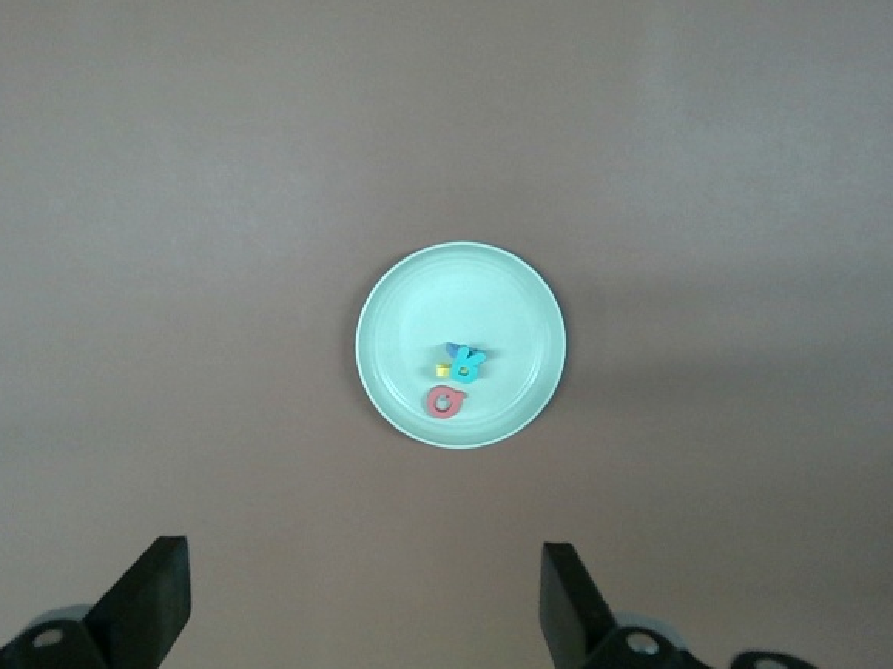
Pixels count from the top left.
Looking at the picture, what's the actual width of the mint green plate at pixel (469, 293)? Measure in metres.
Roughly 0.199 m.

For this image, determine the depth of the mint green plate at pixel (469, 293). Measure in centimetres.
The mint green plate at pixel (469, 293) sits about 58.2 cm away.

